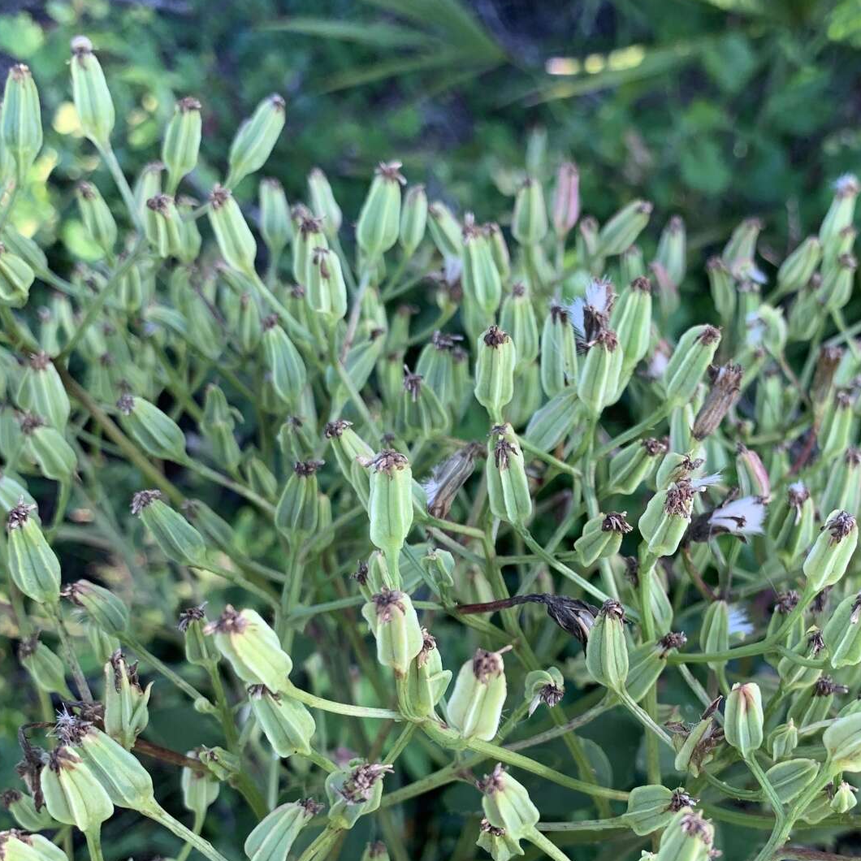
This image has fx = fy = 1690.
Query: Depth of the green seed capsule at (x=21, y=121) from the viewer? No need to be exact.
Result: around 18 cm
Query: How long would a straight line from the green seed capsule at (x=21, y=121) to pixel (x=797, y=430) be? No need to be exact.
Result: around 9 cm
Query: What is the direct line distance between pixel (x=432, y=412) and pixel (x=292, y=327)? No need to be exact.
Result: around 2 cm
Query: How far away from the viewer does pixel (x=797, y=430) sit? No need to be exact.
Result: around 20 cm
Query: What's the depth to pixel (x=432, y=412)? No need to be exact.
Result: around 18 cm
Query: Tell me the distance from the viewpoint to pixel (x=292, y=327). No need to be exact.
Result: around 19 cm
